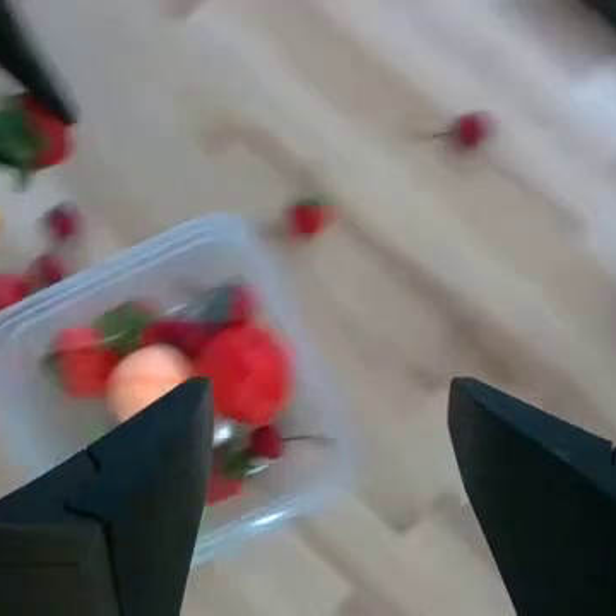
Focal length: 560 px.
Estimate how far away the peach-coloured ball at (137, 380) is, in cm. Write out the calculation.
Actual span ≈ 5.0 cm
Endpoints: (107, 401), (179, 352)
Span in the image = sqrt((179 - 107)^2 + (401 - 352)^2) = 87 px
Depth = focal length * actual span / span in the image = 560 * 5.0 / 87 = 32.2 cm
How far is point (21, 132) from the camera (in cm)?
24.3
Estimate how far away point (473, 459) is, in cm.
9.7
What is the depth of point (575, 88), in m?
0.394
